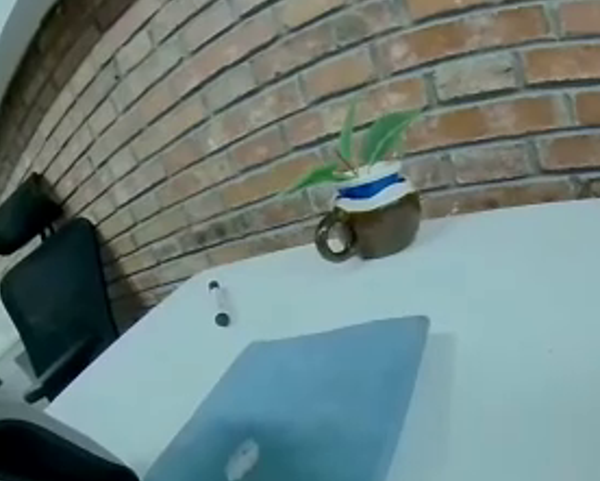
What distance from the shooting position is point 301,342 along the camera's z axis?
0.693 feet

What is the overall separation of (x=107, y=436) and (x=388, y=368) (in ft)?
0.812

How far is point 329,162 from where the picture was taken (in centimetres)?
57.1

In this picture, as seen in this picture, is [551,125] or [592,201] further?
[551,125]

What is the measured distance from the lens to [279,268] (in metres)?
0.456

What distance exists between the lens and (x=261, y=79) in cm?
56.7

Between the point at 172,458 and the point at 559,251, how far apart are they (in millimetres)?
333

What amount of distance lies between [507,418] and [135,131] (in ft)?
2.738

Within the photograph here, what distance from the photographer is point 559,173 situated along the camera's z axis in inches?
16.14

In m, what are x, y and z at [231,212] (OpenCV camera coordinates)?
(-0.141, -0.061, 0.705)

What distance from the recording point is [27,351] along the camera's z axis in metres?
0.957

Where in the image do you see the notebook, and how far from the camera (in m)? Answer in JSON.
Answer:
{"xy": [288, 427], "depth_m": 0.137}

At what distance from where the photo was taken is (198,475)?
13.3 centimetres

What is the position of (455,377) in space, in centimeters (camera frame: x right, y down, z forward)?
(8.6, 7.1, 15.7)

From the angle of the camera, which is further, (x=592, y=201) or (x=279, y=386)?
(x=592, y=201)

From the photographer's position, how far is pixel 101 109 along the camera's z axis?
753 millimetres

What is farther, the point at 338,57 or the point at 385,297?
the point at 338,57

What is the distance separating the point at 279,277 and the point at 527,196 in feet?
1.248
